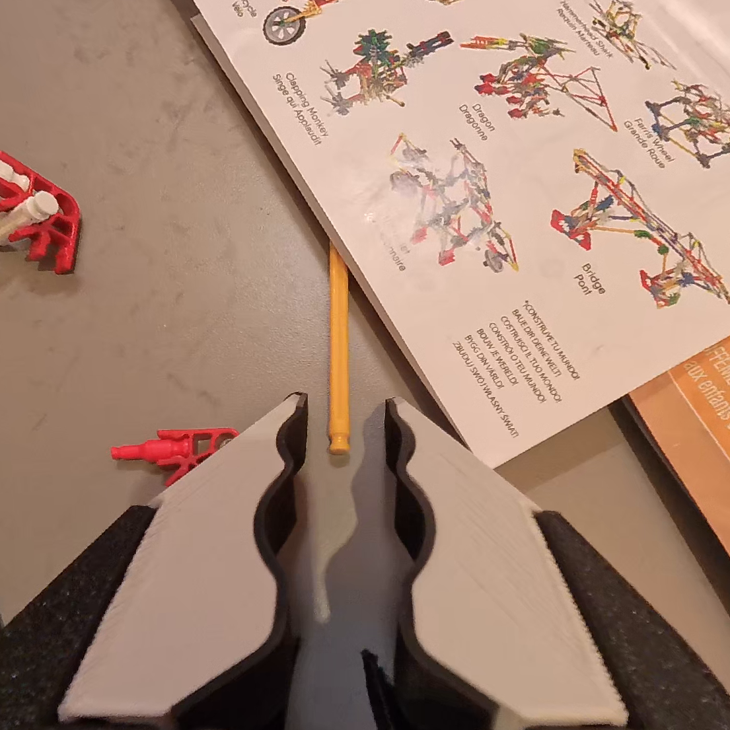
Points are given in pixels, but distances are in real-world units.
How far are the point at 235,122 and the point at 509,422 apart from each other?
133mm

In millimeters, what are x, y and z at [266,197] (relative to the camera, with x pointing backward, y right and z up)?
(-181, -32, 50)

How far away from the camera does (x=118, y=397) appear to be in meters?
0.15

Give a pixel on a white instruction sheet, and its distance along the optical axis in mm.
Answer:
(541,66), 185 mm

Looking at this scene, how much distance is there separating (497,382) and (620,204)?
0.07 meters

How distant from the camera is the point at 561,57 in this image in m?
0.19

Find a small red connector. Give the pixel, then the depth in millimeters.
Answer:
[174,446], 141 millimeters

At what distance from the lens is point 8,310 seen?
6.27 inches

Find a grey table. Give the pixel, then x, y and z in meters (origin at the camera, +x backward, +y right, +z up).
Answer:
[102, 347], at (-0.157, -0.077, 0.003)

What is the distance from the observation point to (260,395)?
0.15 m

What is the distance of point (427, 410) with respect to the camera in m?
0.15

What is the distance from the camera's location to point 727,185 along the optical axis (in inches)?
6.70

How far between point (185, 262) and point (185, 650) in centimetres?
12.9

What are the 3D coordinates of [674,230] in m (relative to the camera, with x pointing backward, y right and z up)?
(-0.162, 0.087, 0.035)

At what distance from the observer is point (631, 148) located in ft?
0.57

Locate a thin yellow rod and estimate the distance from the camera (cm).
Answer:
(337,347), 15.5 cm

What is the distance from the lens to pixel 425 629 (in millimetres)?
68
